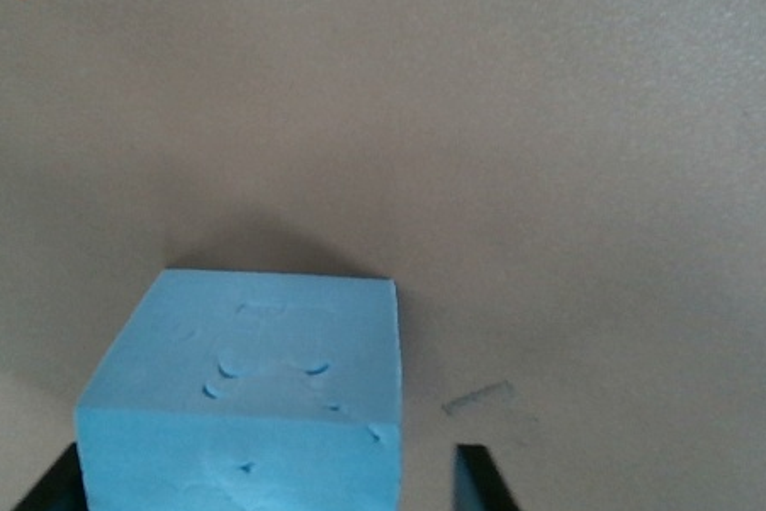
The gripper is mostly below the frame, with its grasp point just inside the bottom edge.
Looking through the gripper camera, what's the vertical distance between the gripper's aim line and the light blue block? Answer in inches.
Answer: 1.4 inches up
